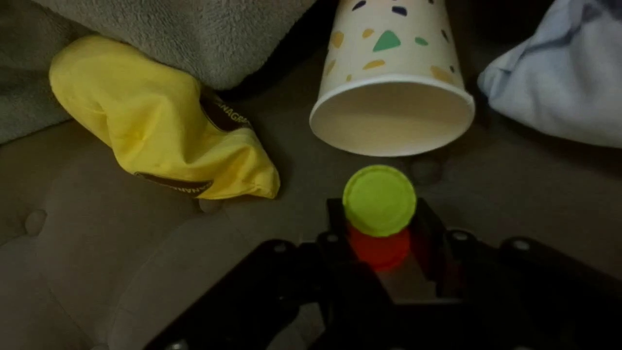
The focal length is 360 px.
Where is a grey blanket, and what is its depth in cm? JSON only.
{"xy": [209, 28], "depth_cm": 20.8}
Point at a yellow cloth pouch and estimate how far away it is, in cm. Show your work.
Pixel: (160, 112)
Opposite edges: (49, 70), (279, 182)
Size in pixels = √((279 - 49)² + (182 - 70)²) = 256 px
Real size ≈ 16.7 cm
Distance = focal length · real size / size in pixels = 360 · 16.7 / 256 = 23.5 cm
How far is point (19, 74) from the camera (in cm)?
27.1
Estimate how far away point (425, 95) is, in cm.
20.9
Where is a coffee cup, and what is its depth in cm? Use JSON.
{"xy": [388, 54], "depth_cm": 17.8}
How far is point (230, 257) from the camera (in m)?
0.245
